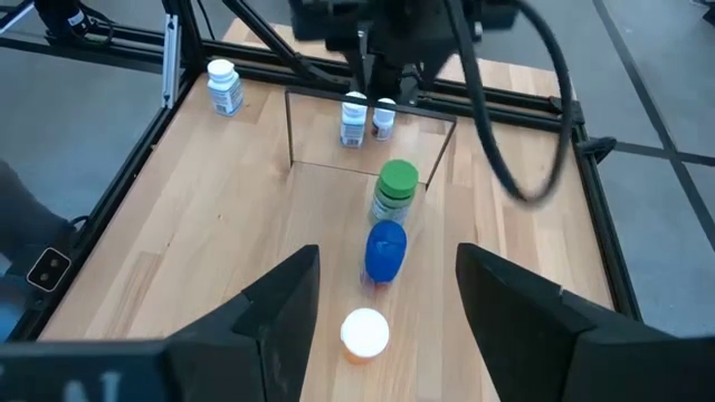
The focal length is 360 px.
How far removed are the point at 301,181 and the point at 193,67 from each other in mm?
356

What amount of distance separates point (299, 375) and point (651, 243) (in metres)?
1.960

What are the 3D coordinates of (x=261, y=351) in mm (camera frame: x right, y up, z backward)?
(-15, -24, -57)

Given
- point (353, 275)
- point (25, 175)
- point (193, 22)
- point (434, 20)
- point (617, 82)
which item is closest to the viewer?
point (434, 20)

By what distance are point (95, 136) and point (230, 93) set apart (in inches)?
55.04

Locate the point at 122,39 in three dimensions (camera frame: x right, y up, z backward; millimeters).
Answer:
(-447, 307, -685)

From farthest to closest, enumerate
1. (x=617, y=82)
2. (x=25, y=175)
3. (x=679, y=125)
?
(x=617, y=82) > (x=679, y=125) > (x=25, y=175)

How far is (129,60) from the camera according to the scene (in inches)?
26.57

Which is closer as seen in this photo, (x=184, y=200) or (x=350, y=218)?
(x=350, y=218)

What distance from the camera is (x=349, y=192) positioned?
51.6 centimetres

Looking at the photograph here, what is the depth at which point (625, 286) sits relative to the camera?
1.640ft

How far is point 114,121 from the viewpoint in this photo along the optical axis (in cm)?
167.0

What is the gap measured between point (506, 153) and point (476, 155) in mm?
57

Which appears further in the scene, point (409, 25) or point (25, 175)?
point (25, 175)

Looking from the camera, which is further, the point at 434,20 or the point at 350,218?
the point at 350,218

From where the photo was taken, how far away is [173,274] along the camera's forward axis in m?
0.473

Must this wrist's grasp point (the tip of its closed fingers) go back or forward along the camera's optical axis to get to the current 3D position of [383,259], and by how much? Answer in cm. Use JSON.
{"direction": "forward", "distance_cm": 25.7}

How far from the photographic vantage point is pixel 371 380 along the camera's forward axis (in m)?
0.385

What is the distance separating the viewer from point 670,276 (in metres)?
1.464

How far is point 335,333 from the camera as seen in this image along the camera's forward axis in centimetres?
40.9

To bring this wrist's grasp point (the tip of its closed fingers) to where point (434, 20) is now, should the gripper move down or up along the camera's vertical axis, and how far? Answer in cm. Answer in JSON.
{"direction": "up", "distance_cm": 13.8}

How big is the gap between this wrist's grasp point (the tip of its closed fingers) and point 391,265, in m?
0.263

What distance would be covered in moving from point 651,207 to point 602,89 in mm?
830

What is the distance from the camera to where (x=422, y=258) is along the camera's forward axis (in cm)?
51.6

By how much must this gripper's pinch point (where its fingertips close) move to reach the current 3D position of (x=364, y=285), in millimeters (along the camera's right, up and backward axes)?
(0, -86, -334)

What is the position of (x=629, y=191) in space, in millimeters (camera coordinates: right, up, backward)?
(1300, 40, -1700)

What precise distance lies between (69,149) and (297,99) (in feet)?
4.758
